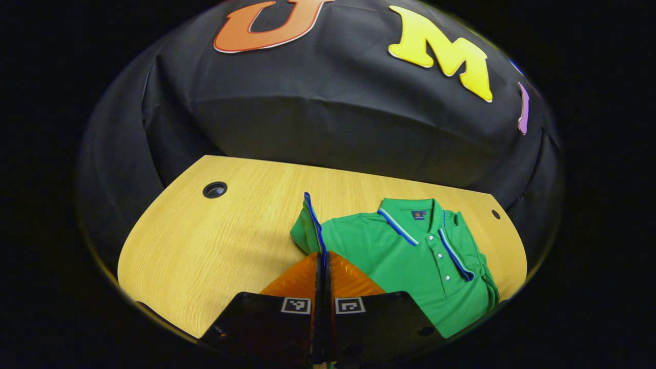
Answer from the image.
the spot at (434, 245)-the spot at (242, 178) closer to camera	the spot at (434, 245)
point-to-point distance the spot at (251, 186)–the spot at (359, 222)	0.217 m
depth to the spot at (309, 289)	0.081 m
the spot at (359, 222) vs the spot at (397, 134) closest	the spot at (359, 222)
